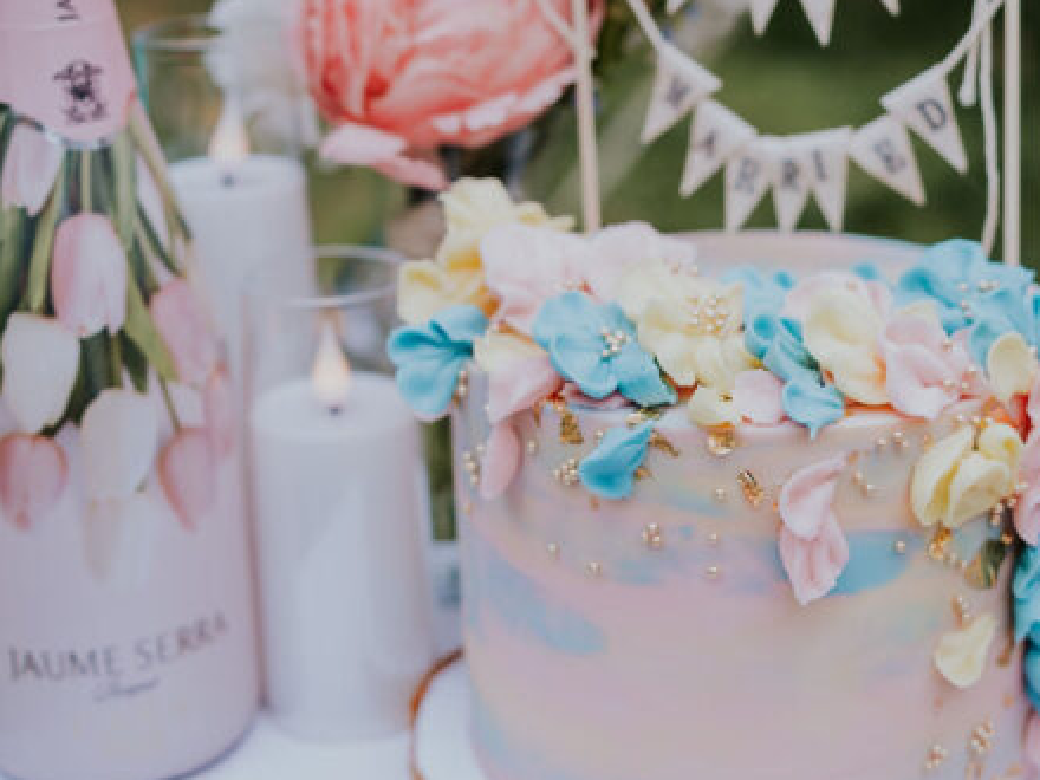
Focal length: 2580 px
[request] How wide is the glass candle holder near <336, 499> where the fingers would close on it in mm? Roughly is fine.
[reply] Roughly 50 mm.
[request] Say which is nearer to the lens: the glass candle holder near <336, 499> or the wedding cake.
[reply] The wedding cake sits closer.
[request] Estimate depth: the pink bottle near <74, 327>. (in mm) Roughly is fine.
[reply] The camera is 681 mm from the pink bottle near <74, 327>.
